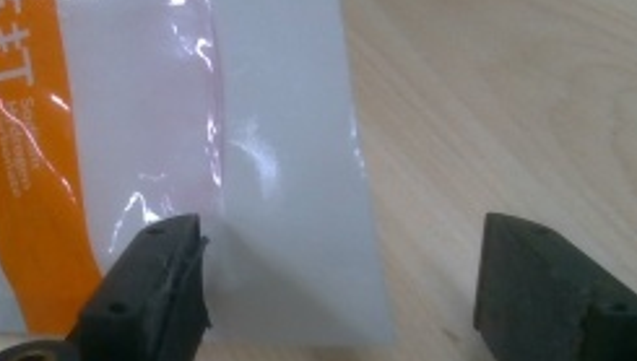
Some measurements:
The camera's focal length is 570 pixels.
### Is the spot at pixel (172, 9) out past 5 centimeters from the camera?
yes

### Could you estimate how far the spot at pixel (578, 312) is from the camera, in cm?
around 7.0 centimeters

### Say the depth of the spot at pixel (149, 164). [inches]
around 4.7 inches

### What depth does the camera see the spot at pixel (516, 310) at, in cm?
around 8.5 centimeters

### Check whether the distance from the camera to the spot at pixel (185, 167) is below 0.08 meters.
no

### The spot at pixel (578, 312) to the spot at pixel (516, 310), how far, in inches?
around 0.6 inches

